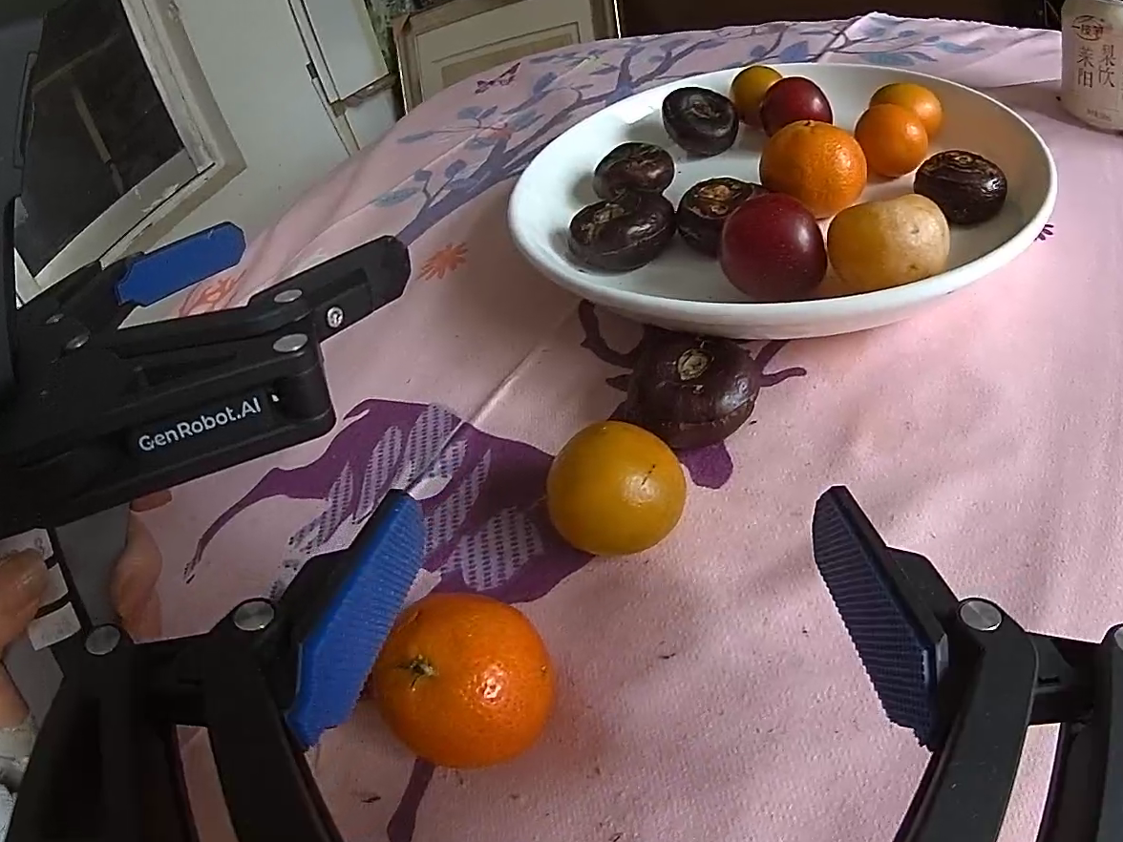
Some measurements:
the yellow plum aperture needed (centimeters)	3.6
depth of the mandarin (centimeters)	10.6
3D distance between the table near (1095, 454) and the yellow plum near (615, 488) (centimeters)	14.5
